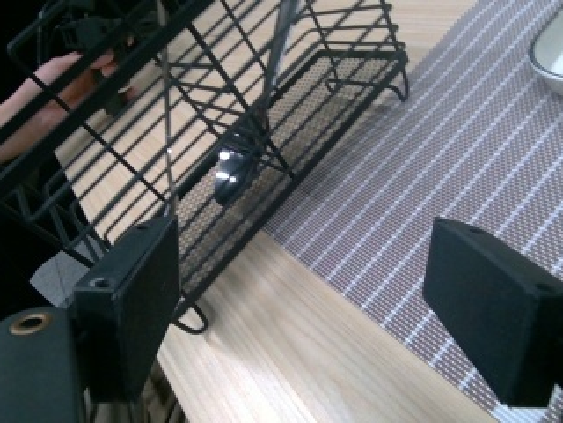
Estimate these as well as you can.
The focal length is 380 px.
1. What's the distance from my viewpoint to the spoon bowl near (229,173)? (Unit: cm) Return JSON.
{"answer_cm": 22.7}
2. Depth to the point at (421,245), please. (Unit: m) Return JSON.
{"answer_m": 0.185}
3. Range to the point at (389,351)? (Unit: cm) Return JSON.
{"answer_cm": 16.3}
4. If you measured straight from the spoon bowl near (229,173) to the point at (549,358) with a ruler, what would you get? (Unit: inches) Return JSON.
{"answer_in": 7.2}
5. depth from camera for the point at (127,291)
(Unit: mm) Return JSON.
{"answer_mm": 66}
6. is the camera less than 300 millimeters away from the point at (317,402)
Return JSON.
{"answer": true}
